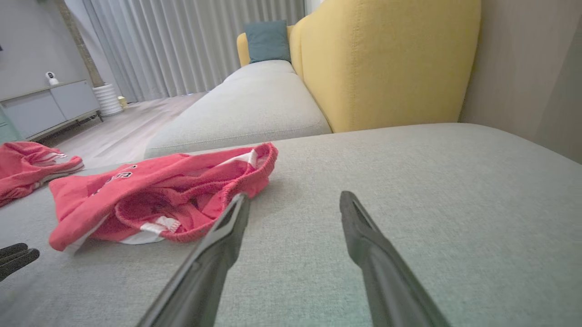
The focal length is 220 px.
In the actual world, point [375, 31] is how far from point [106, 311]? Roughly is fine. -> 60 centimeters
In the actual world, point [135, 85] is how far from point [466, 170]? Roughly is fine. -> 439 centimeters
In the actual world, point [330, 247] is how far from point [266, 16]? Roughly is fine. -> 378 centimeters
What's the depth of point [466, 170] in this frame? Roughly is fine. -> 27 centimeters
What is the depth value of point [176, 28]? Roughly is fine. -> 310 centimeters
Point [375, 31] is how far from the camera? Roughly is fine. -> 45 centimeters
